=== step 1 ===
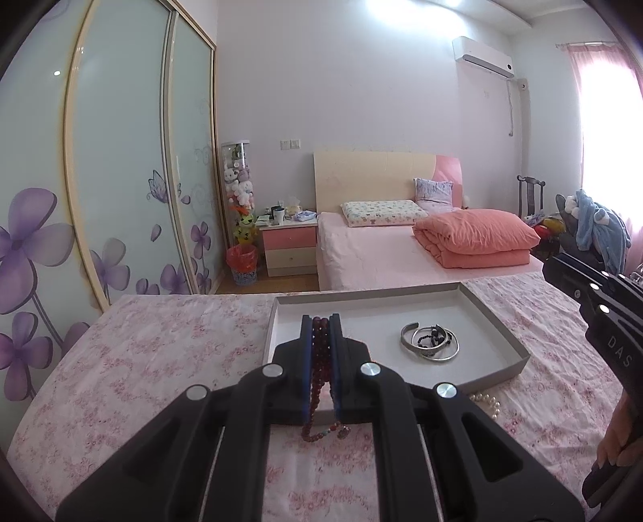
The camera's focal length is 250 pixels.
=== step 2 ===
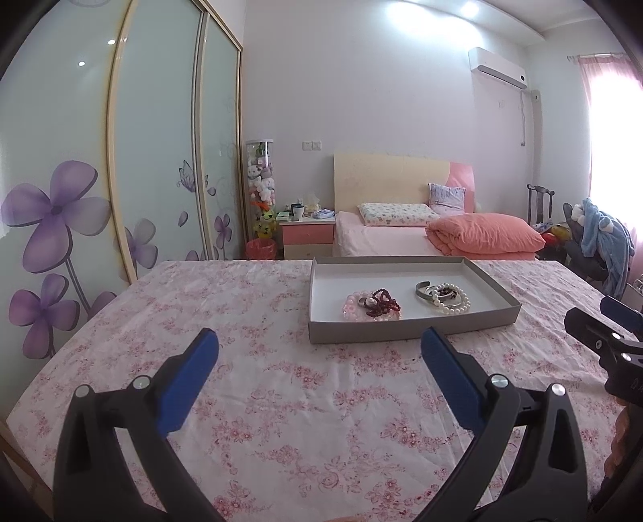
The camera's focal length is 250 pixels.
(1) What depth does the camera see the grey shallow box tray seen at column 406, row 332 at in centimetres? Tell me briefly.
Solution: Around 29 centimetres.
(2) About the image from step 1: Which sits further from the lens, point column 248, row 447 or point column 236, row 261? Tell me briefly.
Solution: Point column 236, row 261 sits farther back.
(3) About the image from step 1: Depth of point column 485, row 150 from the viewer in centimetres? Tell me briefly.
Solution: Its depth is about 209 centimetres.
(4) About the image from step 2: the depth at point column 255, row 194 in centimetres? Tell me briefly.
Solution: 210 centimetres.
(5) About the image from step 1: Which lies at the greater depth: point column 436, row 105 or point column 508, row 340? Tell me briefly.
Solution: It would be point column 436, row 105.
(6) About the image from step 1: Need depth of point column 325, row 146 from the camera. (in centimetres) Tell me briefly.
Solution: About 204 centimetres.
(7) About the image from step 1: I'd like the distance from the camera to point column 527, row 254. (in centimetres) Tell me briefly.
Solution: 110 centimetres.
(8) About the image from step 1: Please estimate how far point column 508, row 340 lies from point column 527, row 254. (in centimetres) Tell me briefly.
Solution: They're about 130 centimetres apart.
